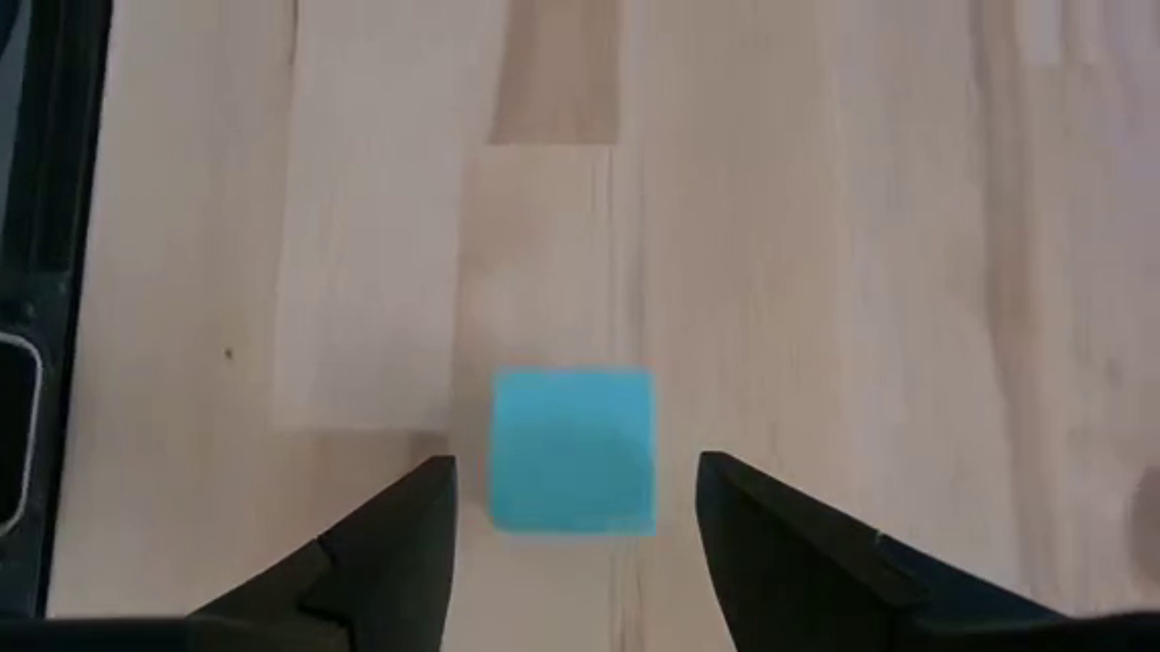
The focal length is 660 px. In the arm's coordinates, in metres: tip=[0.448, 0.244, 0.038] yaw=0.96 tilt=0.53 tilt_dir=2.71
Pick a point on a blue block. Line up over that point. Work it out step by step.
Blue block: at (571, 415)
Where the gripper would land: (589, 478)
Error right in the picture: about -0.003 m
Error up in the picture: about 0.011 m
Picture right, in the arm's axes = (cos(yaw), sin(yaw)) = (cos(0.96), sin(0.96)) = (0.574, 0.819)
Picture up, in the arm's axes = (-sin(yaw), cos(yaw)) = (-0.819, 0.574)
Move = error right * picture right + error up * picture up = -0.003 * (0.574, 0.819) + 0.011 * (-0.819, 0.574) = (-0.011, 0.004) m
New position = tip + move = (0.448, 0.244) + (-0.011, 0.004) = (0.437, 0.248) m
Length of the move = sqrt((-0.011)^2 + 0.004^2) = 0.012 m
Lined up before moving (within 0.02 m)? 0.012 < 0.02, so yes
